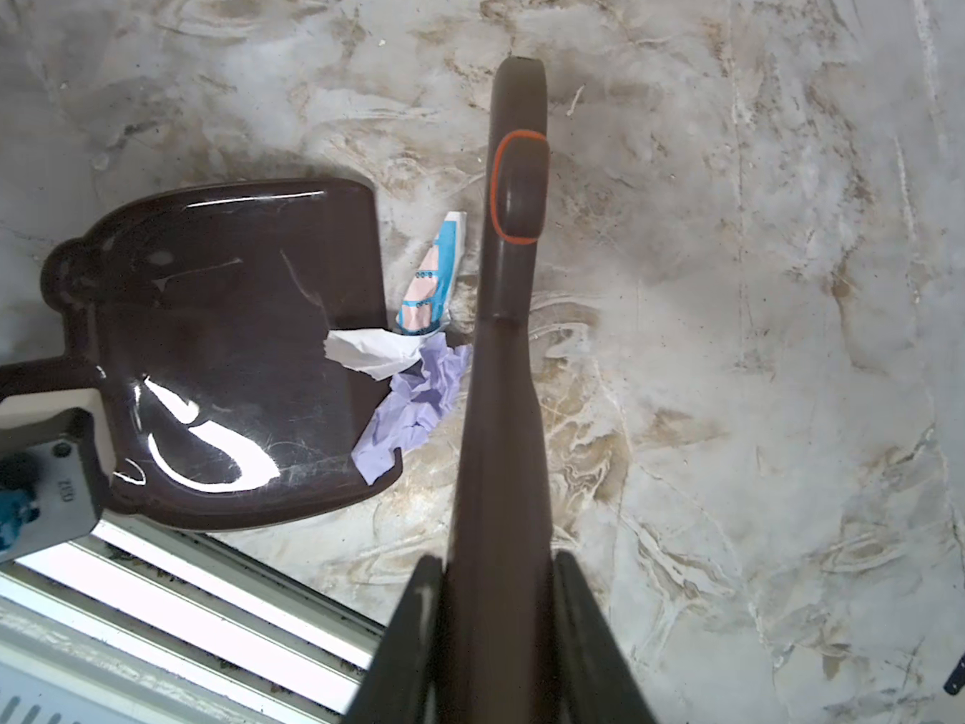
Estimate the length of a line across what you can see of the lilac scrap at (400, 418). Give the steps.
Real size ≈ 8.4 cm
Edges: (361, 473), (454, 347)
Size in pixels = sqrt((454 - 361)^2 + (473 - 347)^2) = 157 px
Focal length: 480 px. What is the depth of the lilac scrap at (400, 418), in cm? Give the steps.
Distance = focal length * real size / size in pixels = 480 * 8.4 / 157 = 25.7 cm
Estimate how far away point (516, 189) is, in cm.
13.8
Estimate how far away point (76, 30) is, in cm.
23.4
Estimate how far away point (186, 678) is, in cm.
27.7
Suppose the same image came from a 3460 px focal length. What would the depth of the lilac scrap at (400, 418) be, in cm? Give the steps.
Distance = focal length * real size / size in pixels = 3460 * 8.4 / 157 = 185.1 cm
